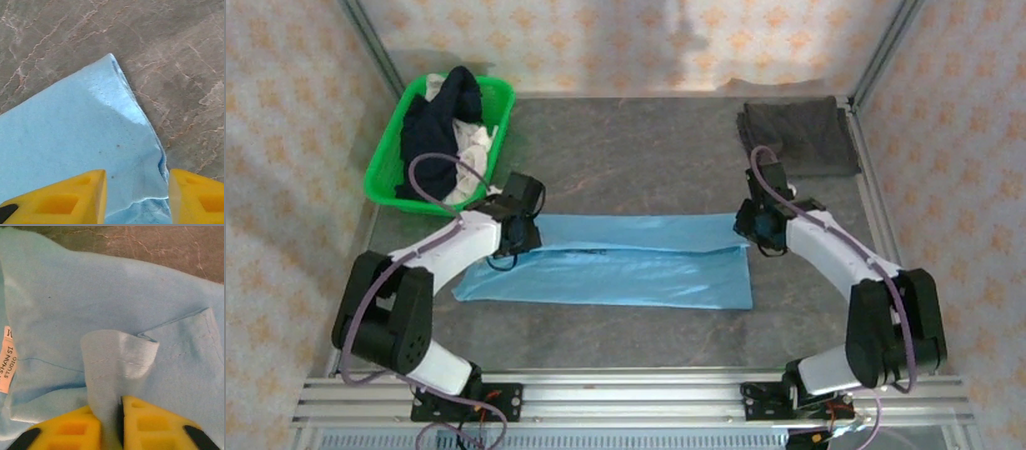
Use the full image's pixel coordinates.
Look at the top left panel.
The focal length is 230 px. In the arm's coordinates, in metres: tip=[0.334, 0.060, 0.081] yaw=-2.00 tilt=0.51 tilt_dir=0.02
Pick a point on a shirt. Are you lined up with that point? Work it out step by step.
Shirt: at (53, 148)
Going straight down, the gripper lands at: (159, 145)
Gap right in the picture ≈ -0.081 m
Gap up in the picture ≈ -0.006 m
Picture right, in the arm's axes = (cos(yaw), sin(yaw)) = (cos(-2.00), sin(-2.00)) = (-0.416, -0.909)
Picture up, in the arm's axes = (-sin(yaw), cos(yaw)) = (0.909, -0.416)
Move = gap right * picture right + gap up * picture up = -0.081 * (-0.416, -0.909) + (-0.006) * (0.909, -0.416) = (0.028, 0.076) m
New position = tip + move = (0.334, 0.060) + (0.028, 0.076) = (0.362, 0.136) m
Length of the move = sqrt(0.028^2 + 0.076^2) = 0.081 m
Lined up (within 0.02 m)? 0.081 >= 0.02, so no
